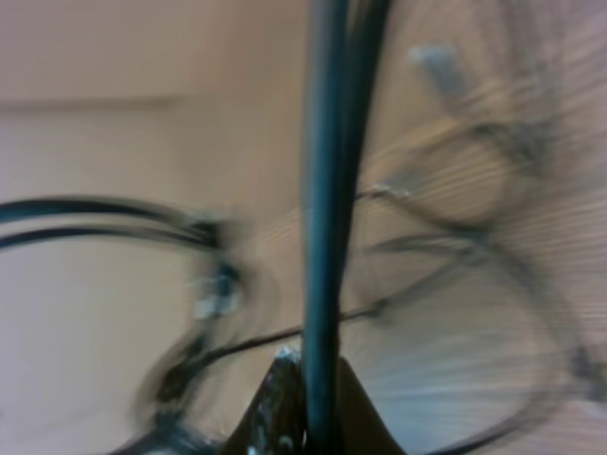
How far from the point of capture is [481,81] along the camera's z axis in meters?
0.258

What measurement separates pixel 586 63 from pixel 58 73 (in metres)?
0.827

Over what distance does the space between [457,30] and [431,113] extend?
0.057 m

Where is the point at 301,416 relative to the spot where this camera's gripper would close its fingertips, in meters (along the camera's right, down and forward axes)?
(-0.005, -0.003, -0.027)

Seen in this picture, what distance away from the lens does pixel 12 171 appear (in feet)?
2.760

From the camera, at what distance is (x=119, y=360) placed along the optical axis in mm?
835

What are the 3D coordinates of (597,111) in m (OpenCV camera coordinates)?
(0.152, -0.060, 0.203)

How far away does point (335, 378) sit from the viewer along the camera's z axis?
0.261 feet

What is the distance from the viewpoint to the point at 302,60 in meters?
0.443

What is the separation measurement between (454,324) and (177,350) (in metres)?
0.704

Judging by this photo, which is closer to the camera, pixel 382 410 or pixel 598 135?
pixel 598 135

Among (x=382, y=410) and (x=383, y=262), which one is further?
(x=382, y=410)

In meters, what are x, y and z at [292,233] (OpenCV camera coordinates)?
(-0.014, 0.008, 0.555)

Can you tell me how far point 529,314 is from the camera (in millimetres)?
262

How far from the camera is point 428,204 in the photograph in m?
0.323

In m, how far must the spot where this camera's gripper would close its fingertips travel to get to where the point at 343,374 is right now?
0.014

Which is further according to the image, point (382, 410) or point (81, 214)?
point (81, 214)

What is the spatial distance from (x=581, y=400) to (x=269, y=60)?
1.518ft

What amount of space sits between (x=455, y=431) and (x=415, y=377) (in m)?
0.056

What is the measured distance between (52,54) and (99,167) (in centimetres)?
26.3

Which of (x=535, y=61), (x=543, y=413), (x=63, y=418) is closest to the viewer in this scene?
(x=535, y=61)

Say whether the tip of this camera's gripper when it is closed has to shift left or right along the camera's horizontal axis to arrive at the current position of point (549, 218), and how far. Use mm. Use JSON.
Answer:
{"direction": "right", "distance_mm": 142}

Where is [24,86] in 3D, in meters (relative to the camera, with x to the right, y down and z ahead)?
(-0.508, -0.258, 0.768)

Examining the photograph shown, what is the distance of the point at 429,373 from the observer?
1.198ft

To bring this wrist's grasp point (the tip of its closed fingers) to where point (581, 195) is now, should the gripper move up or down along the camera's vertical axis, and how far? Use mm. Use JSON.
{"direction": "up", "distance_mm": 52}

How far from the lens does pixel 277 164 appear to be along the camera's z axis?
1.807ft

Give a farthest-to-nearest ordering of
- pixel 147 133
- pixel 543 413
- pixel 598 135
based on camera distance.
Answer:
pixel 147 133 > pixel 543 413 > pixel 598 135
